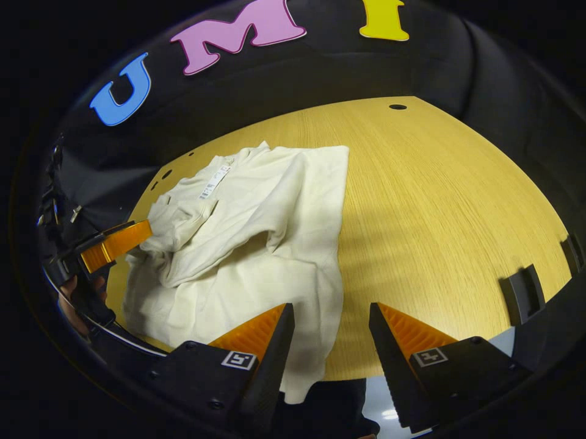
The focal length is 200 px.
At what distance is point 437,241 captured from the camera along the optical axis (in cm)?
18.4

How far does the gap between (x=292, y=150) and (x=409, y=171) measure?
0.23 meters

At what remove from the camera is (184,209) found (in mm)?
331

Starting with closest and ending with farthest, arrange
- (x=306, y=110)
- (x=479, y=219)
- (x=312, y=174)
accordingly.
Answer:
(x=479, y=219) → (x=312, y=174) → (x=306, y=110)

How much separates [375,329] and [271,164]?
0.36 meters

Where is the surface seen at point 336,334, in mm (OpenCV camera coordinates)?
(39, 132, 162)

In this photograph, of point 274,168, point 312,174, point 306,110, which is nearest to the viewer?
point 312,174

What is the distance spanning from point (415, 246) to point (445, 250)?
4.0 cm

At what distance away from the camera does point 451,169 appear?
0.24m

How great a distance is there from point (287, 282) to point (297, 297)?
2.3 centimetres

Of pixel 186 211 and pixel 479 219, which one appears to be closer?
pixel 479 219

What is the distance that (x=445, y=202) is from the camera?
0.21 meters

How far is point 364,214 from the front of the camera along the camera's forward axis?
0.803ft

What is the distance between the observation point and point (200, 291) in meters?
0.24

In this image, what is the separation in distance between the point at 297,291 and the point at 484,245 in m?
0.24

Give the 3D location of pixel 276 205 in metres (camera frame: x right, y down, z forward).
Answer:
(-0.018, -0.017, 0.205)

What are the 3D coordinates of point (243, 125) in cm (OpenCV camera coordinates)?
(-19.4, -39.0, 63.0)

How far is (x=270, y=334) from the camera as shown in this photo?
0.10 metres

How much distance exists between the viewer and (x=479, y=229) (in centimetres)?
16.6

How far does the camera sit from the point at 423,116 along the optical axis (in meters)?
0.38

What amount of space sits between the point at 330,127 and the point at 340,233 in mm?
353

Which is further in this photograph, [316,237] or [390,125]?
[390,125]

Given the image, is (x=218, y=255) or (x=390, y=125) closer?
(x=218, y=255)
